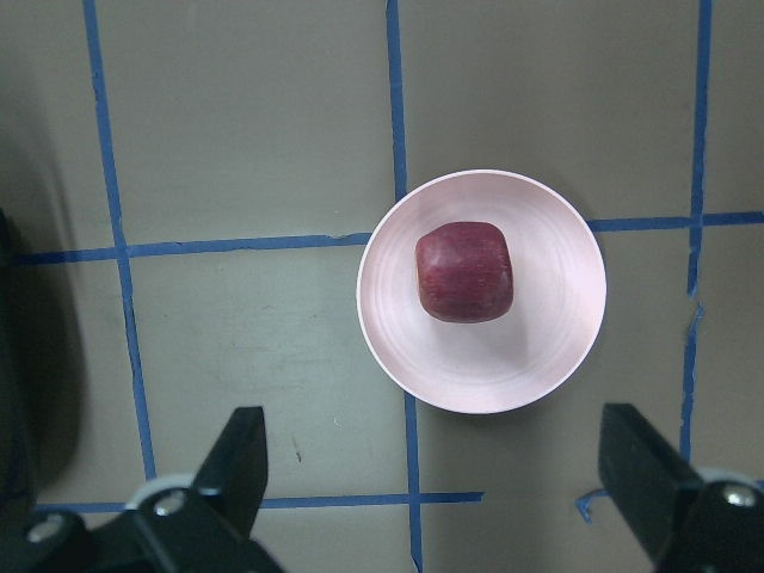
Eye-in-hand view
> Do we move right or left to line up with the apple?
right
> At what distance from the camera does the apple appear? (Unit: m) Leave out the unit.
0.384
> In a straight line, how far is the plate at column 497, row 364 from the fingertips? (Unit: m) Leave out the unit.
0.323
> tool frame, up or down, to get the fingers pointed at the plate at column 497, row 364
down
